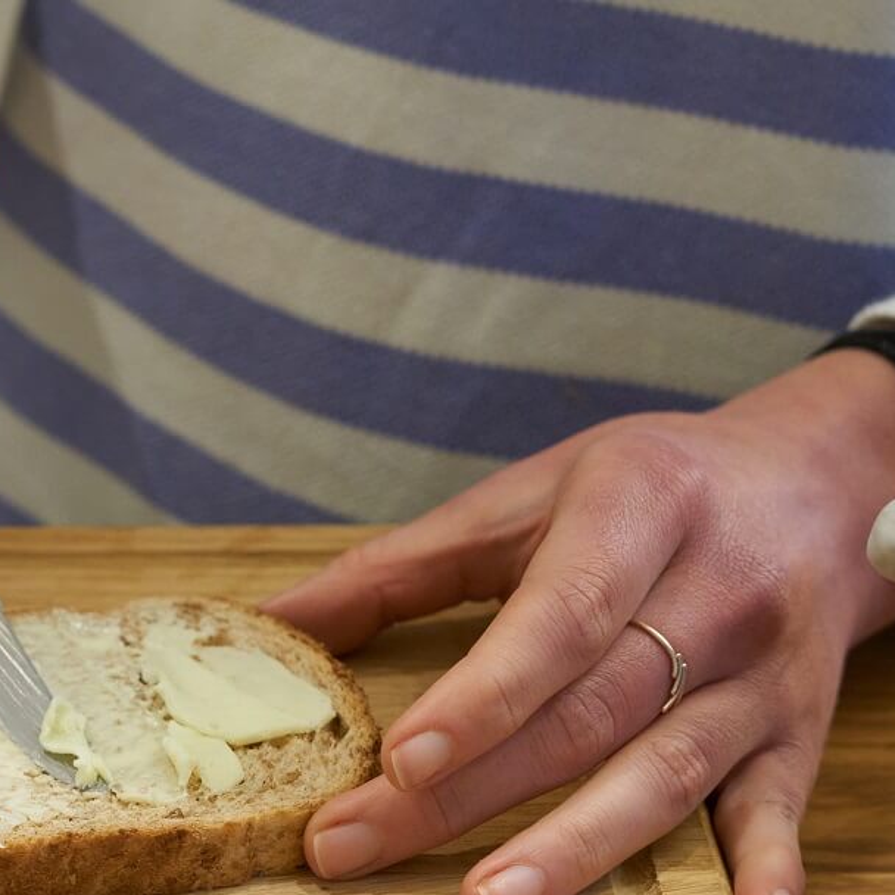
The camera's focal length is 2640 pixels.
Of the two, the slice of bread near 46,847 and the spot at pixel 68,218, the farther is the spot at pixel 68,218.
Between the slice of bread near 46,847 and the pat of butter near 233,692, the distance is 6 centimeters.
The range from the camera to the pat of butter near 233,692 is 50 centimeters.
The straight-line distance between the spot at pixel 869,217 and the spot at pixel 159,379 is 16 centimeters.
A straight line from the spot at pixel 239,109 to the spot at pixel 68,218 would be 6 centimeters long.
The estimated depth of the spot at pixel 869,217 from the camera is 53 centimeters.
